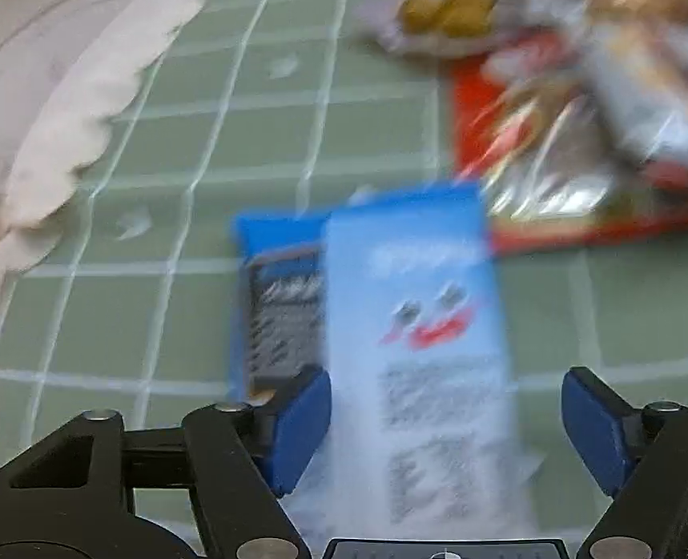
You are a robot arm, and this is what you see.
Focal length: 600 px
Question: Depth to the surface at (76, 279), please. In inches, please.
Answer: 9.5 in

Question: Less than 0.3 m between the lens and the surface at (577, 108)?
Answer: yes

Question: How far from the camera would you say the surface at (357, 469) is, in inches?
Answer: 6.5 in

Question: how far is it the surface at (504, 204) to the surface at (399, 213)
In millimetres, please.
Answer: 40 mm

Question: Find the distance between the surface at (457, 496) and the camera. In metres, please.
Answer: 0.156 m

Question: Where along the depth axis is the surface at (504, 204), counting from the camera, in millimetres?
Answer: 213 mm

